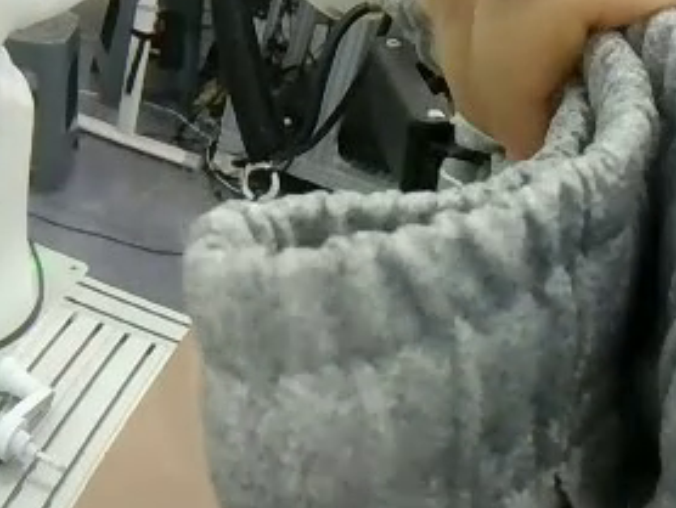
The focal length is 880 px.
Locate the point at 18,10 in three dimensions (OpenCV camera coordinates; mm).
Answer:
(-266, -191, 668)

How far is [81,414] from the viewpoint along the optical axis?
764mm

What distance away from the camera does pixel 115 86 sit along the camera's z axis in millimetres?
2602

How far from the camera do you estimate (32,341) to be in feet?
2.70

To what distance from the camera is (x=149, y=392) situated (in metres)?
0.61

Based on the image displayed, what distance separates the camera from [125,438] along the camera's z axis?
572mm

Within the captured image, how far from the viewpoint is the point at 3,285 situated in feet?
2.61

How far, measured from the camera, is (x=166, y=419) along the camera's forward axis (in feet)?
1.96

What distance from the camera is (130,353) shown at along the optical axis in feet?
2.79

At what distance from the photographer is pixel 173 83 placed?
269.1 cm
